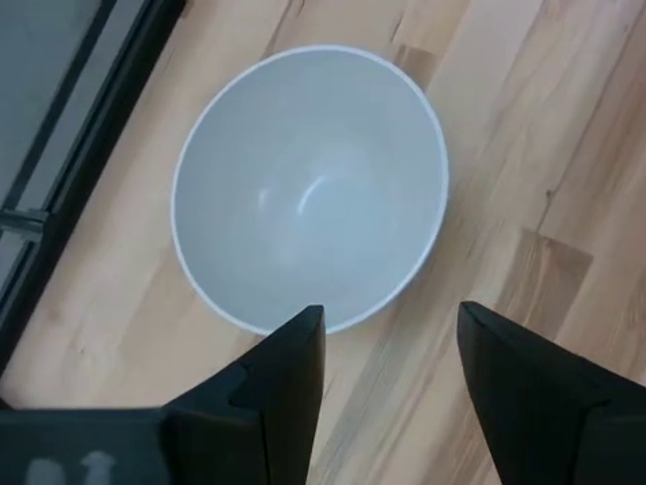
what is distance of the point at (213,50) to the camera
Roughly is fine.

0.35 metres

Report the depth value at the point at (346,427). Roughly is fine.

0.26 metres

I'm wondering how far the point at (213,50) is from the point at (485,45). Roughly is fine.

0.21 metres

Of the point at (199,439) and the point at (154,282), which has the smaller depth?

The point at (199,439)

